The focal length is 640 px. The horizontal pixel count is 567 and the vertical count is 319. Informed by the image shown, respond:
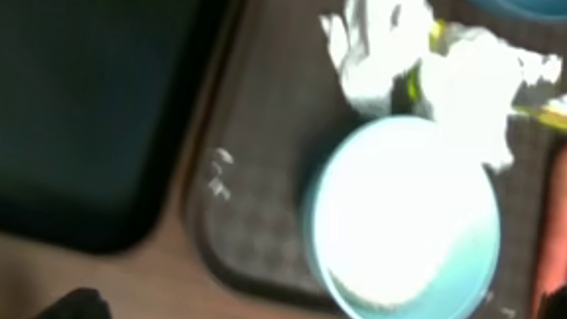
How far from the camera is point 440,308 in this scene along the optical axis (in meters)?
0.375

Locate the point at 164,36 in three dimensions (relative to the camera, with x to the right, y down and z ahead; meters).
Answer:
(-0.066, -0.069, 0.355)

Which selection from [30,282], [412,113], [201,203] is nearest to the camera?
[30,282]

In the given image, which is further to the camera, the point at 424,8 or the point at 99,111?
the point at 424,8

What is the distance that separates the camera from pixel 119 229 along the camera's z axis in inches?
13.33

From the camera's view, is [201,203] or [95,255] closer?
[95,255]

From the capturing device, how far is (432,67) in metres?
0.387

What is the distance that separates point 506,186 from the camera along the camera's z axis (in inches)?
17.34

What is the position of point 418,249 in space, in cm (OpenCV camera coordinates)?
(8.4, 5.5, 39.9)

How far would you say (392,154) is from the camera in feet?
1.300

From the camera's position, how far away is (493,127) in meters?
0.406

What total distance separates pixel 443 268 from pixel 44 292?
0.225 m

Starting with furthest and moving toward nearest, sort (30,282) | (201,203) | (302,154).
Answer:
(302,154), (201,203), (30,282)

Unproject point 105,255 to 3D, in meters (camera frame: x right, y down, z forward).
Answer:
(-0.088, 0.047, 0.331)

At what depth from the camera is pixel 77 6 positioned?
337 millimetres

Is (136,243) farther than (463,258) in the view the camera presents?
No

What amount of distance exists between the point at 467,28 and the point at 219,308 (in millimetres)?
228

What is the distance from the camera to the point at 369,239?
0.389 m

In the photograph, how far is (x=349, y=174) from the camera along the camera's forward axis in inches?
15.10

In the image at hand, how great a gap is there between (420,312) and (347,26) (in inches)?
6.96

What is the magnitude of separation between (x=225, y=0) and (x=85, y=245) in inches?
5.83

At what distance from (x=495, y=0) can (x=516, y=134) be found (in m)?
0.101

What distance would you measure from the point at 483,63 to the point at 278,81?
12.7 centimetres
